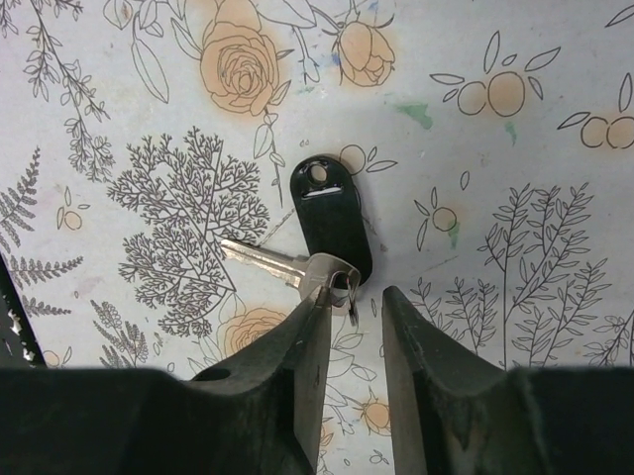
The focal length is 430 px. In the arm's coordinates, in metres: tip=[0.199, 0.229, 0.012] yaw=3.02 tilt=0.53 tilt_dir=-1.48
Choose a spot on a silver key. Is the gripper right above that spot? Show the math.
Silver key: pixel (311, 272)
Going straight down, the gripper lands at: (357, 289)
Error right in the image ≈ -0.016 m
Error up in the image ≈ 0.007 m
Image right, in the arm's axes = (cos(yaw), sin(yaw)) = (cos(3.02), sin(3.02)) = (-0.993, 0.121)
Image up, in the arm's axes = (-sin(yaw), cos(yaw)) = (-0.121, -0.993)
Move = error right * image right + error up * image up = -0.016 * (-0.993, 0.121) + 0.007 * (-0.121, -0.993) = (0.015, -0.009) m
Target = tip + move = (0.199, 0.229) + (0.015, -0.009) = (0.214, 0.220) m
Distance to move = sqrt(0.015^2 + (-0.009)^2) = 0.017 m
Lined up (within 0.02 m)? 0.017 < 0.02, so yes
